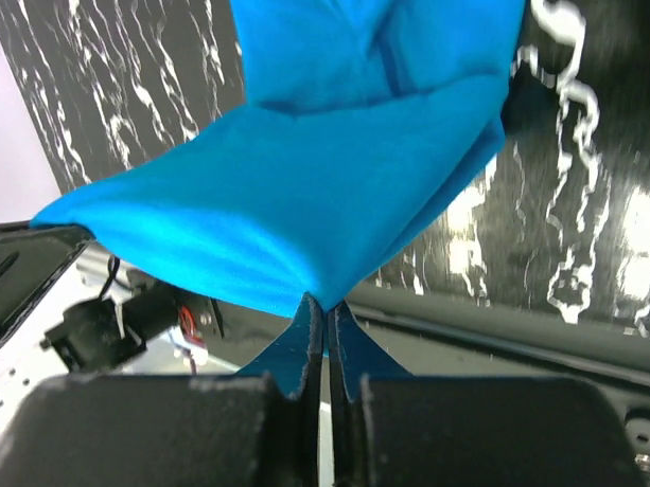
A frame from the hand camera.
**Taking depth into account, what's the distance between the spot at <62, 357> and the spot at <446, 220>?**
429 mm or so.

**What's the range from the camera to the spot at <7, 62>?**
It's 604 mm away.

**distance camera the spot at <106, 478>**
Close to 29 mm.

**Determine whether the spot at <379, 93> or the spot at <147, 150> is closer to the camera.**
Looks like the spot at <379, 93>.

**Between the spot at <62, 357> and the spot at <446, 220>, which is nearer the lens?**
the spot at <446, 220>

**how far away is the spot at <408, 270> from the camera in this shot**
The depth is 321 mm.

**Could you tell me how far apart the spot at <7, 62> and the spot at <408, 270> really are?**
Just about 658 mm.

